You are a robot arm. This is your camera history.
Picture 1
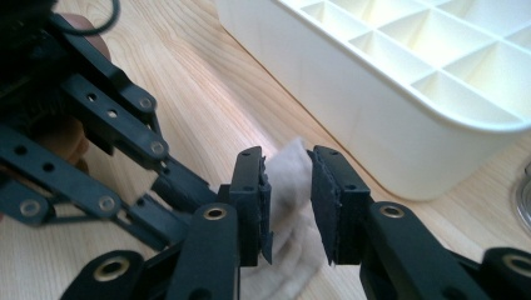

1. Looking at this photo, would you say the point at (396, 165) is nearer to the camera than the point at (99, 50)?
no
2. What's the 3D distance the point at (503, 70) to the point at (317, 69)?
139 mm
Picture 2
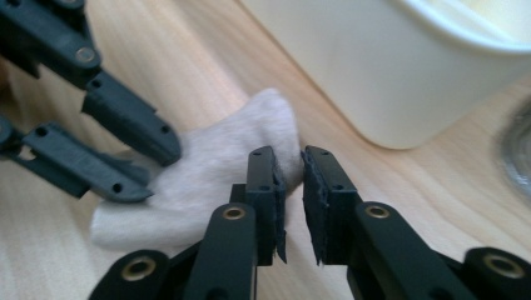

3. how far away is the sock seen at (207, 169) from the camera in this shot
94 mm
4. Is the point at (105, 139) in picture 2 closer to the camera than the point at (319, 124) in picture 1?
yes
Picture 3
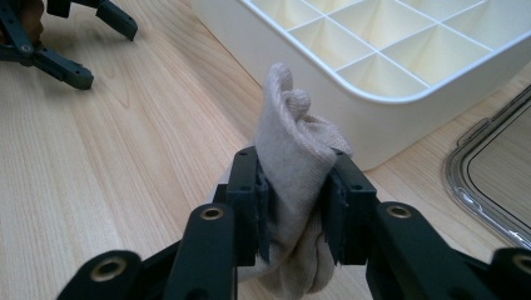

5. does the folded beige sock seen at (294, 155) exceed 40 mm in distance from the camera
yes
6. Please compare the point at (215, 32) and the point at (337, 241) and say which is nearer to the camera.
the point at (337, 241)
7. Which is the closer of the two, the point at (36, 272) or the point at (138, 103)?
the point at (36, 272)
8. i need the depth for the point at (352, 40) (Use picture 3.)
205 mm
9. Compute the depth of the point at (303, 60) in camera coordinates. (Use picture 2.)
163 mm
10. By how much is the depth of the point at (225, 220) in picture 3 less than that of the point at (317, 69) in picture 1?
110 mm
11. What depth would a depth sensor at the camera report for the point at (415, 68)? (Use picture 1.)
184 mm
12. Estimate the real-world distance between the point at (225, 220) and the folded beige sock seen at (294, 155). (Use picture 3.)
31 mm
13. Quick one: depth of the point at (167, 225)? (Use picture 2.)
87 mm
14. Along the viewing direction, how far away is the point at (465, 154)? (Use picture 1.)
121 mm
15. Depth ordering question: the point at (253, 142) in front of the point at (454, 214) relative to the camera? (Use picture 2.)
yes
